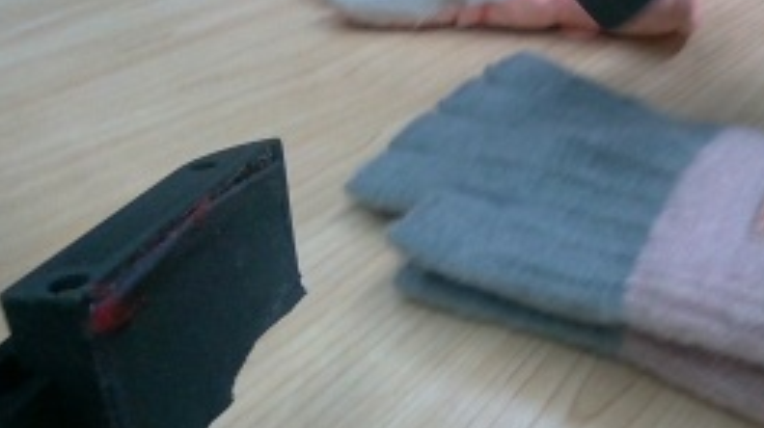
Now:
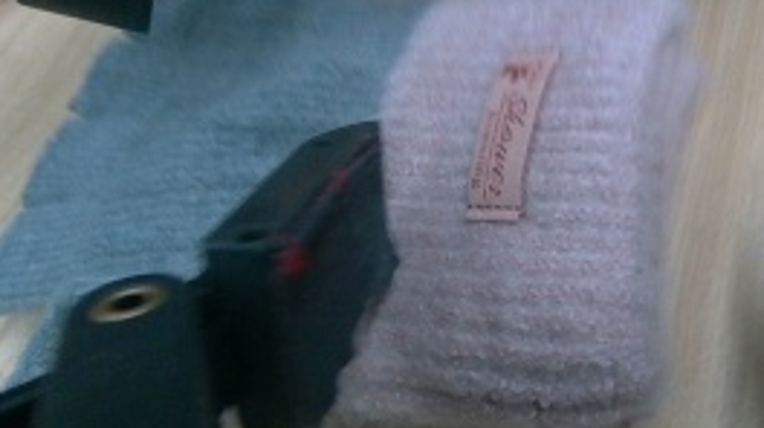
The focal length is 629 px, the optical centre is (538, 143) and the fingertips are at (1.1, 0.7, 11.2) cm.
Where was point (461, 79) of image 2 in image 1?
[753, 167]
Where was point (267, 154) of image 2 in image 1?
[595, 168]
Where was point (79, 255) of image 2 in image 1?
[435, 184]
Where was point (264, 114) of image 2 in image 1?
[605, 144]
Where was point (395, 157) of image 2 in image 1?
[700, 190]
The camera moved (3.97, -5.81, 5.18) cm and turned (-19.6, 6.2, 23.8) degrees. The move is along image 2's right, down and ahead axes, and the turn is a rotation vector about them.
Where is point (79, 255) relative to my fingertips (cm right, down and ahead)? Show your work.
Same point in image 1: (435, 184)
Lens distortion: small
Without the rotation = (435, 184) rotated by (19.6, -6.2, -23.8) degrees = (343, 25)
Disparity in x = 343 - 79 = 264 px
Pixels from centre = 343 - 538 = -195 px
Depth = (focal length × move right - pixels from centre × move ahead) / disparity = (629 × 3.97 - (-195) × 5.18) / 264 = (2497.13 - (-1010.1)) / 264 = 3507.23 / 264 = 13.3 cm
Right of the camera = (x - centre x) × depth / focal length = (79 - 538) × 13.3 / 629 = -9.7 cm
Down from the camera = (y - centre y) × depth / focal length = (255 - 143) × 13.3 / 629 = 2.4 cm
From the fingertips = (right, down, depth) - fingertips = (-9.7, 2.4, 13.3) - (1.1, 0.7, 11.2) = (-10.8, 1.7, 2.1) cm
Would the fingertips close on that exact spot? no
